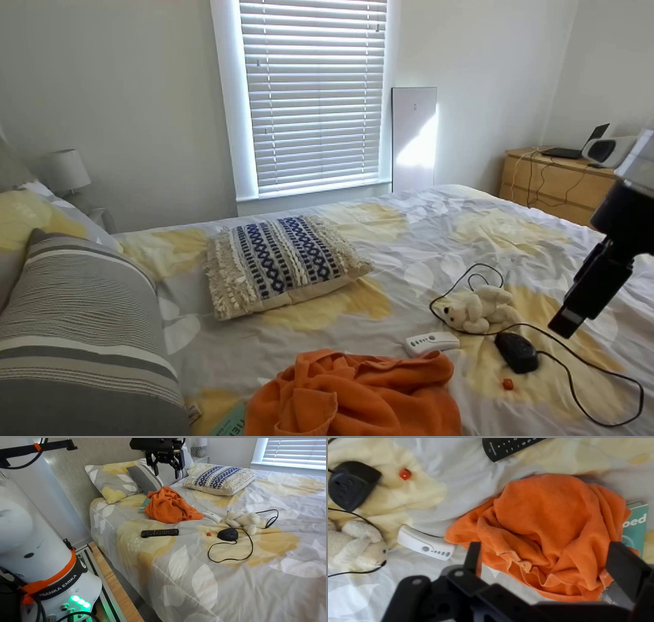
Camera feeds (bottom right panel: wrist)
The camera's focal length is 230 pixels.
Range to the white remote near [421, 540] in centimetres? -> 52.4 cm
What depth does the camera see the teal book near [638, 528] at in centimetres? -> 54.6 cm
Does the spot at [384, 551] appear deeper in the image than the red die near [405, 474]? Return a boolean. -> true
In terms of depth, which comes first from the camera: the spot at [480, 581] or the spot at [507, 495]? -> the spot at [480, 581]
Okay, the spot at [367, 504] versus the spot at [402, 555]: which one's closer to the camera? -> the spot at [367, 504]
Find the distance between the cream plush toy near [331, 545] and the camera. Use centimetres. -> 48.1 cm
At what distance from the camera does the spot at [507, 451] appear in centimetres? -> 42.0 cm
